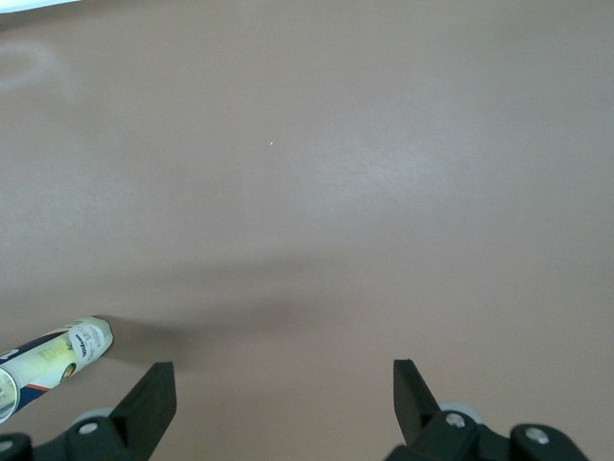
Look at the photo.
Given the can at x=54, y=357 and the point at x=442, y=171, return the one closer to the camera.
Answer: The can at x=54, y=357
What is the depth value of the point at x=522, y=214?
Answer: 59.3 centimetres
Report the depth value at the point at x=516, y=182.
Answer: 59.1 centimetres
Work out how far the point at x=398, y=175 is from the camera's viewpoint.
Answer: 60.0 centimetres
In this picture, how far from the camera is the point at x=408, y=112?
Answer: 59.3 centimetres
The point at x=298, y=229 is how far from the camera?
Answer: 61.3 centimetres
